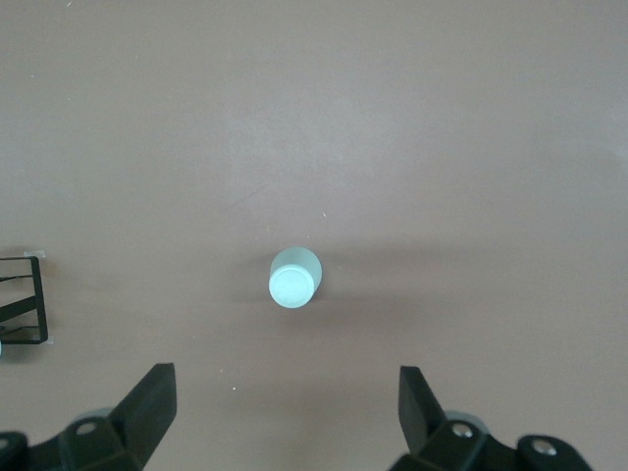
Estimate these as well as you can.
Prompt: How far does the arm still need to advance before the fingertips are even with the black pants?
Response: No black pants in view, so I can't say.

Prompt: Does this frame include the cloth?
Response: no

